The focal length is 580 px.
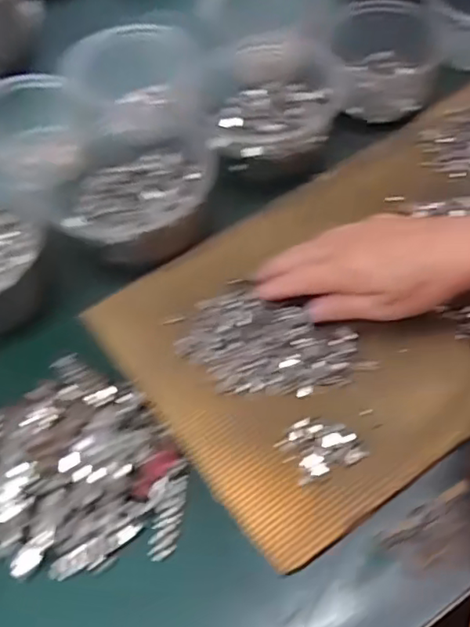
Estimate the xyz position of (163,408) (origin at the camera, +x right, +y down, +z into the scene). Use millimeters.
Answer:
(-50, 71, 415)

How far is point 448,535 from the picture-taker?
331mm

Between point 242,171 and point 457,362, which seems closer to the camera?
point 457,362

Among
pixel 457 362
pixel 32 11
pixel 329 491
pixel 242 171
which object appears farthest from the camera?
pixel 32 11

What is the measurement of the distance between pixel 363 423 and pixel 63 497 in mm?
201

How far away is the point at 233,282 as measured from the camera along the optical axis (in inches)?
18.85

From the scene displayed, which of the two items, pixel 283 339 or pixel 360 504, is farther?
pixel 283 339

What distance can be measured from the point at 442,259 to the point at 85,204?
0.990 ft

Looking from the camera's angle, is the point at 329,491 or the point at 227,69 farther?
the point at 227,69

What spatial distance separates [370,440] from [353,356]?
0.231 feet

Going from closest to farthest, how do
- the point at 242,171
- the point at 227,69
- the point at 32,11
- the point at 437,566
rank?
the point at 437,566, the point at 242,171, the point at 227,69, the point at 32,11

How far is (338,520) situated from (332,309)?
0.493 ft

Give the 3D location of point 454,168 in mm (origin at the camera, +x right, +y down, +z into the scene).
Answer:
(192, -119, 520)

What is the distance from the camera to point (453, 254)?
376mm

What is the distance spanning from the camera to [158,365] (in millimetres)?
437

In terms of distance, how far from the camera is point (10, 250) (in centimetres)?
47.6

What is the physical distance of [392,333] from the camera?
0.423 m

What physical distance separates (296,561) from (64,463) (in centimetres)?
16.4

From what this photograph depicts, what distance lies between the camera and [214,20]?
0.641m

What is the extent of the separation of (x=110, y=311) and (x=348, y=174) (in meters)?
0.239

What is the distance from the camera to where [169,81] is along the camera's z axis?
2.115 ft

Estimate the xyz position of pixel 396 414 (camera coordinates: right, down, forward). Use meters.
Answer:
(0.112, 0.071, 0.384)

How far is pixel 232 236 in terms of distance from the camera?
1.647ft
